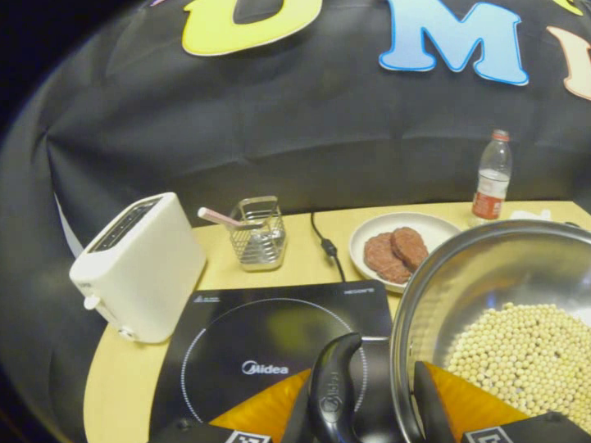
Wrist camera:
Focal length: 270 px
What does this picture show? It shows a robot gripper's view of a table set with kitchen items, including a toaster, an induction cooktop and a large metal bowl-like container.
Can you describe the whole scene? A light wooden table stands in front of a black cloth backdrop with large colorful letters on it. On the table are various kitchen items and some food, with a plastic bottle towards the back. Parts of a gripper with orange pieces reach in from the bottom of the view.
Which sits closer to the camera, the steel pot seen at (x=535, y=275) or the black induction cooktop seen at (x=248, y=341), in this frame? the steel pot
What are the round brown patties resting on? They are on a white plate.
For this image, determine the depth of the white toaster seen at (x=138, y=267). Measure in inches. 12.8 in
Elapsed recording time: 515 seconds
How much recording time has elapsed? 515 seconds
